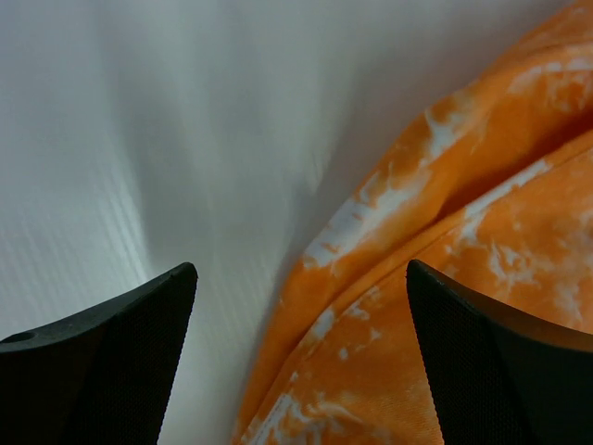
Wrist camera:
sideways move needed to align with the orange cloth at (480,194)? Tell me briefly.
Roughly 9.9 cm to the right.
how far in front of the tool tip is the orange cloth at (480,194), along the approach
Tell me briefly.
Approximately 5.7 cm.
